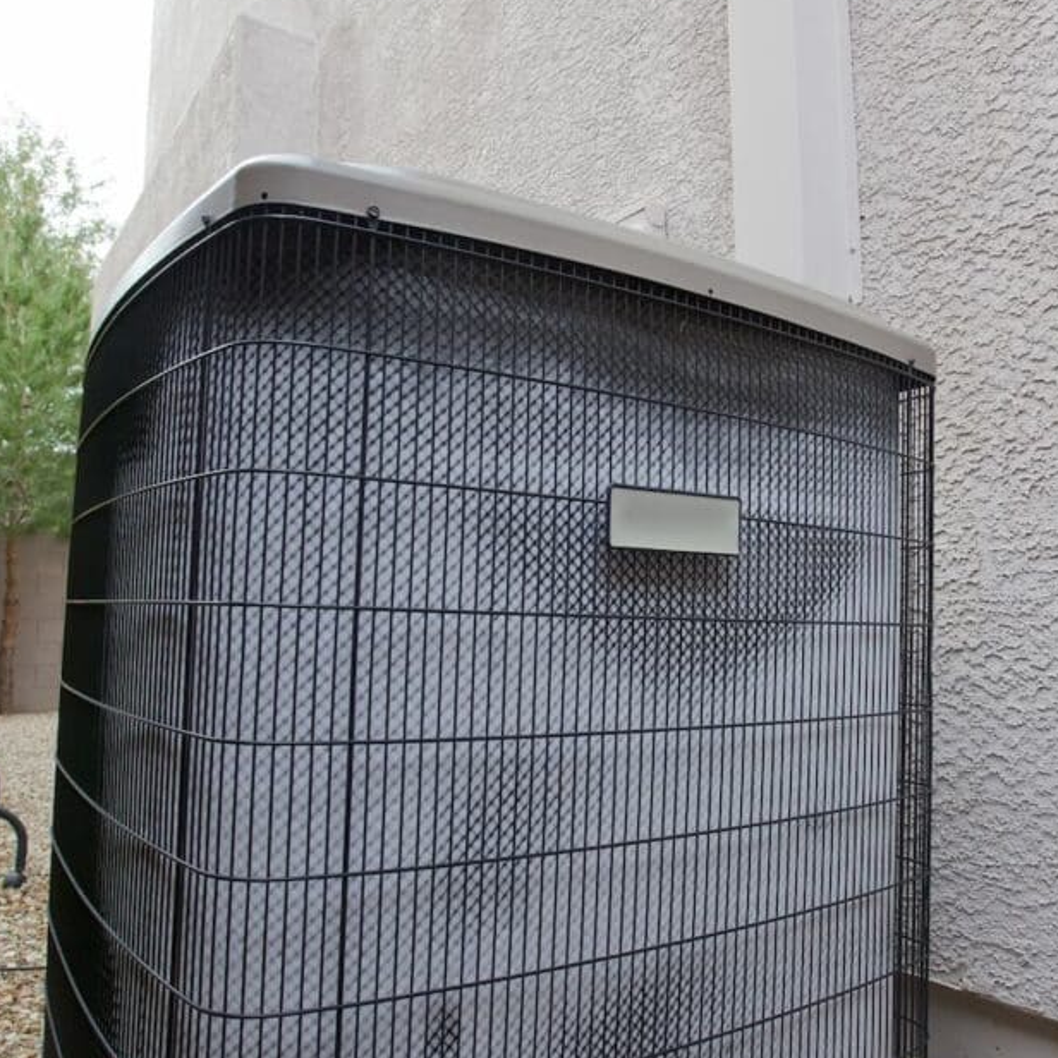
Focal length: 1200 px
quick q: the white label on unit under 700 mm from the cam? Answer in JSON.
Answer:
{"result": false}
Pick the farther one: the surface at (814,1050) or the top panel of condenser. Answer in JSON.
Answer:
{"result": "surface at (814,1050)"}
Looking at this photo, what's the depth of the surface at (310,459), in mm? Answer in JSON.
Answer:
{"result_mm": 1046}
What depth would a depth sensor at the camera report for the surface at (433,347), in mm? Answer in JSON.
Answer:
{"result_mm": 1111}
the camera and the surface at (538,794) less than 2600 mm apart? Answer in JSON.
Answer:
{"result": true}
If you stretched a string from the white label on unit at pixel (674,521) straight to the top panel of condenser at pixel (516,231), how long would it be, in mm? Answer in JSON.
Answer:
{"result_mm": 337}
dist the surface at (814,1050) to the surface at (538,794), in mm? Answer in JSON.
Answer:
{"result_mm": 511}
